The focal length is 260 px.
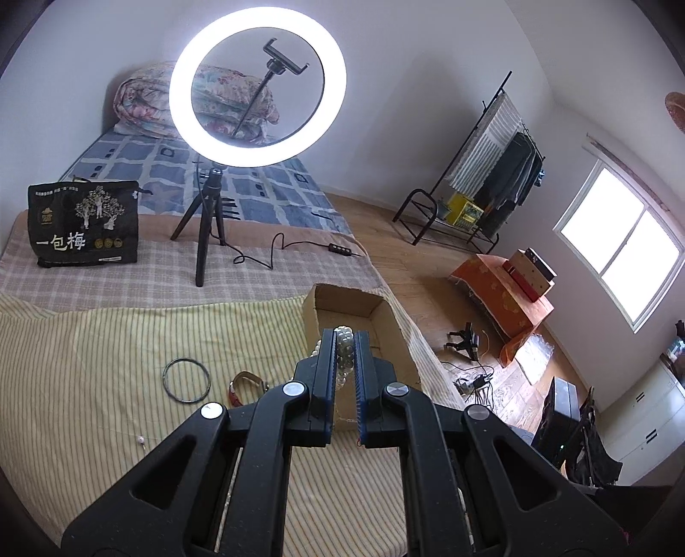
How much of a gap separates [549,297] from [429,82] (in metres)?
2.65

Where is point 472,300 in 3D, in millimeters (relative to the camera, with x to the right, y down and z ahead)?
(923, 212, 1733)

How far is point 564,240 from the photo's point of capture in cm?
229.0

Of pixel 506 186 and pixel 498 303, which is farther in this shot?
pixel 506 186

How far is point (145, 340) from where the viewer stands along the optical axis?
0.952ft

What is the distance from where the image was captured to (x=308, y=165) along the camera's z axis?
1.74 meters

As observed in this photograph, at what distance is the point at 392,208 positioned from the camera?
93.36 inches

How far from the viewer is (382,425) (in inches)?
2.52

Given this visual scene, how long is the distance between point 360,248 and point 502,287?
119.7 cm

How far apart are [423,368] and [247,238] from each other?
1.607 ft

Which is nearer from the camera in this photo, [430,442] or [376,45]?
[430,442]

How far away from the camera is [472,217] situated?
2.20 meters

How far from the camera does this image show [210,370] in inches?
12.54

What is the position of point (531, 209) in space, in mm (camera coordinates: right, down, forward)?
(2272, -742, 2550)

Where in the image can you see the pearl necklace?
(343, 356)

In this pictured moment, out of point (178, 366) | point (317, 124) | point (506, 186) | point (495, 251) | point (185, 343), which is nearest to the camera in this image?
point (178, 366)

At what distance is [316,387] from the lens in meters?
0.08

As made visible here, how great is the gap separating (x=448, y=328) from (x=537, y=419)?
2.869 ft

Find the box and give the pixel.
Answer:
(319, 306)
